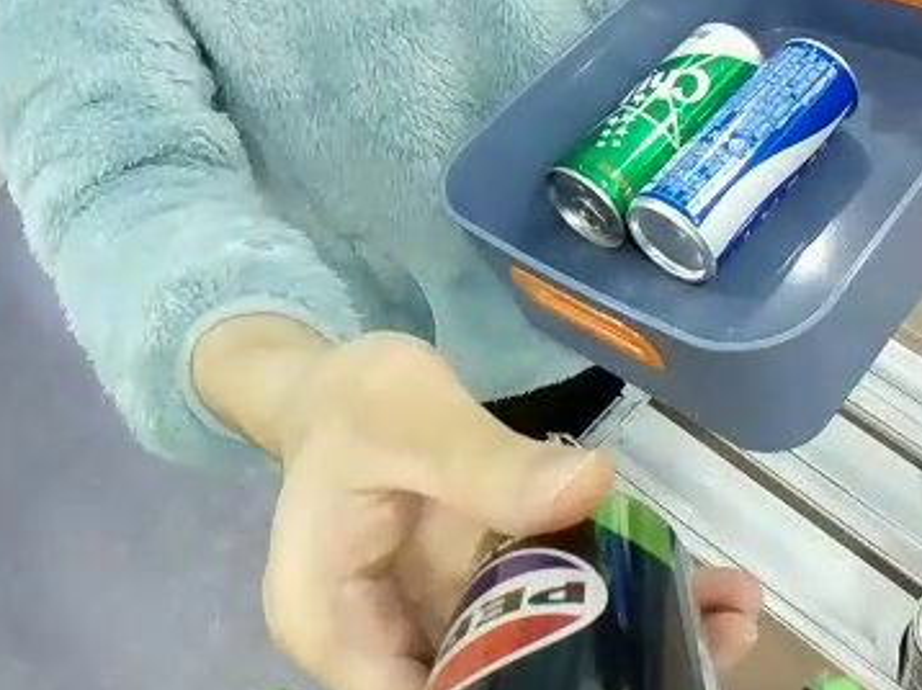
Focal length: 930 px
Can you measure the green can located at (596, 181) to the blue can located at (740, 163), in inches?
2.7in.
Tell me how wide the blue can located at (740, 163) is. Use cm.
4.7cm.
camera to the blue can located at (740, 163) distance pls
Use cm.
40.6cm.
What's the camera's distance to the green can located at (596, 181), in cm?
42.5cm.
